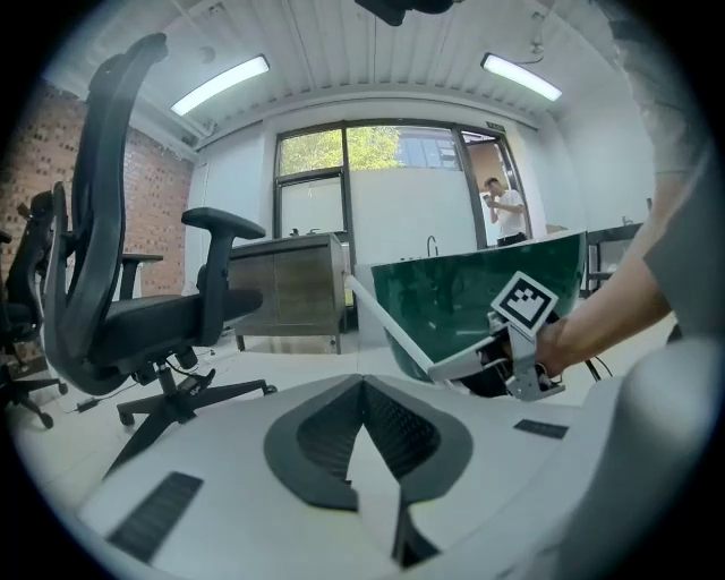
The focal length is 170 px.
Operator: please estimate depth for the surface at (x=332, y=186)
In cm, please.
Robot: 221.7 centimetres or so.
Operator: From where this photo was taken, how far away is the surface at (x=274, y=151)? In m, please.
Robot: It's about 2.131 metres away.
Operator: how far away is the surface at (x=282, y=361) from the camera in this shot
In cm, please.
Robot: Its depth is about 103.8 centimetres.
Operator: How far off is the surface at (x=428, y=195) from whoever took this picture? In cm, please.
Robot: 223.2 centimetres or so.
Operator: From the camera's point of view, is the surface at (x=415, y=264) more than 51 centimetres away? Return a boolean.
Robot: True
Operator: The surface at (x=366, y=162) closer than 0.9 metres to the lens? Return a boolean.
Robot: False
